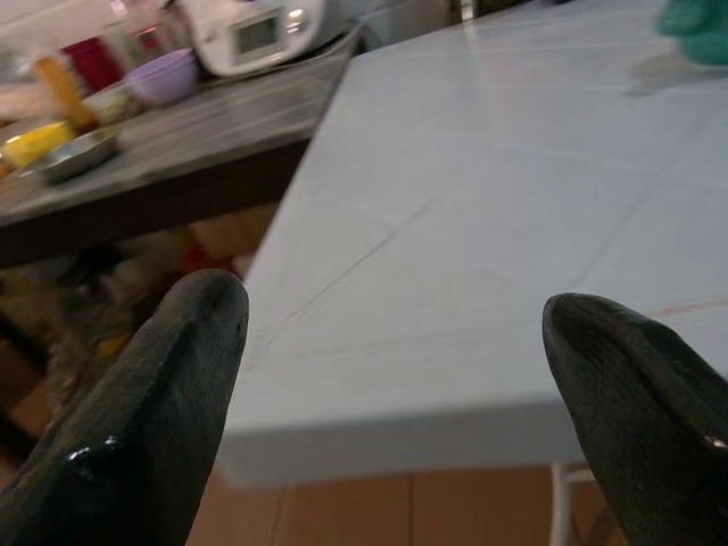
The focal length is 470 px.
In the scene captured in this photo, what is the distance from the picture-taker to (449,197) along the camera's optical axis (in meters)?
0.28

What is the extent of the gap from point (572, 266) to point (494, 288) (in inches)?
1.39

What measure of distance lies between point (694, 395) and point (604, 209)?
0.19 metres

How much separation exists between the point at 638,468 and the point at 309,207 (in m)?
0.28

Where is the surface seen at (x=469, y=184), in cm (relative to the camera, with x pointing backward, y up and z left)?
(-28.7, 5.3, -6.7)

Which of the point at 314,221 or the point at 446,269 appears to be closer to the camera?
the point at 446,269

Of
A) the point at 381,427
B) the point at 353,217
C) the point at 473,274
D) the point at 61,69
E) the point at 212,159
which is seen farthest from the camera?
the point at 61,69

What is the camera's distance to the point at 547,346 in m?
0.10

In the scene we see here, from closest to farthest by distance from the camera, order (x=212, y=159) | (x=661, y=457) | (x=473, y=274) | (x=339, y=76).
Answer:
(x=661, y=457) → (x=473, y=274) → (x=212, y=159) → (x=339, y=76)

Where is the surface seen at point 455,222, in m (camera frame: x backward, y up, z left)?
(-0.256, 0.026, -0.052)

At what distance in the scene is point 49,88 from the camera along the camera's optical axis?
0.92 metres

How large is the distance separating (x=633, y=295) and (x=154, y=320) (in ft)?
0.56

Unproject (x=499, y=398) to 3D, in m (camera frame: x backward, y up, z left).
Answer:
(-0.156, -0.044, -0.047)

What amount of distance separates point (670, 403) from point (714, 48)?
0.35m

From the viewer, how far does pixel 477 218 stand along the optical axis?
0.25m

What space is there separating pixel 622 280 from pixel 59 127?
89.3 centimetres

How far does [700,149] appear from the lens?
9.60 inches

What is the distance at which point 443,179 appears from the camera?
0.30 metres

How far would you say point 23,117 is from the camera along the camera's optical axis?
3.125 feet

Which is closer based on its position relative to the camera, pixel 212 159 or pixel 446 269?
pixel 446 269

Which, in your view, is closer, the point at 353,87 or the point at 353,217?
the point at 353,217

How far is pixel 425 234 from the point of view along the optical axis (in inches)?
10.00

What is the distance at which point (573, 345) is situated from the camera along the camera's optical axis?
8.7cm
